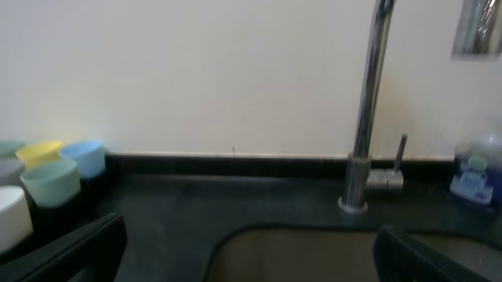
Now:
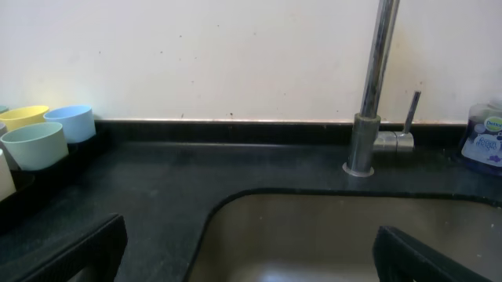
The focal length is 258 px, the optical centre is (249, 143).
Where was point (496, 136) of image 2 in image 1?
[479, 175]
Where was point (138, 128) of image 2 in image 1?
[145, 162]
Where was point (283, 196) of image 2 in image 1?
[282, 231]
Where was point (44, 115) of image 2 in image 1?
[59, 151]
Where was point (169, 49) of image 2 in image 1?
[176, 91]
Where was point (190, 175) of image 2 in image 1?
[194, 210]
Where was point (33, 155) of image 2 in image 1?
[49, 192]
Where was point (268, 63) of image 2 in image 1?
[268, 104]
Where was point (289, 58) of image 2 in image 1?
[287, 100]
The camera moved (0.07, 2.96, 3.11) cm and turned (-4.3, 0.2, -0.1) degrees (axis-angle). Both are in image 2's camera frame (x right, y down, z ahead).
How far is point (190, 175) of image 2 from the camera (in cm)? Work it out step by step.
Match in image 1: (194, 210)
Lens distortion: small
With the camera's turn undone = (194, 210) rotated by (4.3, -0.2, 0.1) degrees = (194, 190)
Parallax in y = 190 − 175 = 15 px
Pixels from centre = 190 − 143 = 47 px
Depth = (focal length × move down − pixels from centre × move ahead) ÷ parallax = (258 × 2.96 − 47 × 3.11) ÷ 15 = (763.68 − 146.17) ÷ 15 = 617.51 ÷ 15 = 41.2 cm
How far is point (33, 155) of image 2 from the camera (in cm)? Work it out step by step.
Match in image 1: (49, 192)
Lens distortion: small
With the camera's turn undone = (49, 192) rotated by (4.3, -0.2, 0.1) degrees = (50, 172)
Parallax in x = 50 − 33 = 17 px
Pixels from centre = 50 − 249 = -199 px
Depth = (focal length × move right − pixels from centre × move ahead) ÷ parallax = (258 × 0.07 − (-199) × 3.11) ÷ 17 = (18.06 − (-618.89)) ÷ 17 = 636.95 ÷ 17 = 37.5 cm
